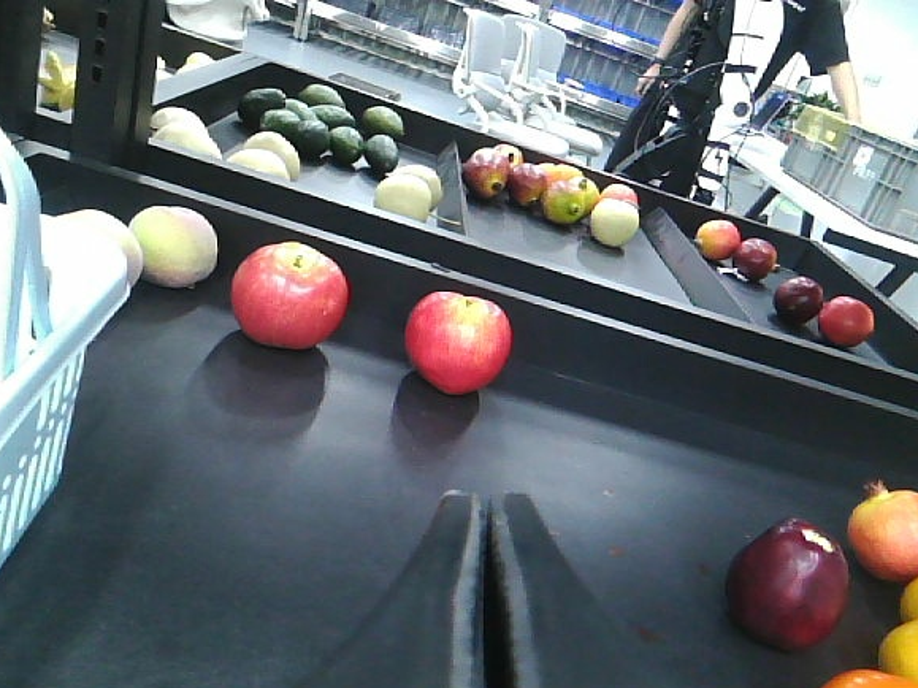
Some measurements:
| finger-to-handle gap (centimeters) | 24.6 |
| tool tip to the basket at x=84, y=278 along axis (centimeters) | 28.1 |
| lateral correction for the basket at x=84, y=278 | left |
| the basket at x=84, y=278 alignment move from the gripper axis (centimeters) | 19.6 left, 3.5 down |
